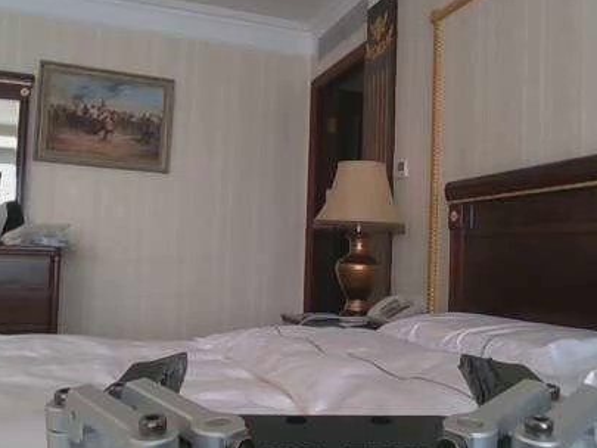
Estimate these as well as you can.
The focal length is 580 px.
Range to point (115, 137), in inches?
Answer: around 143.2 inches
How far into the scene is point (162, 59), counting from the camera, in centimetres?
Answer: around 377.7 centimetres
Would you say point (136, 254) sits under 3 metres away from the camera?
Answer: nope
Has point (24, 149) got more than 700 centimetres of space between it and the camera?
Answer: nope
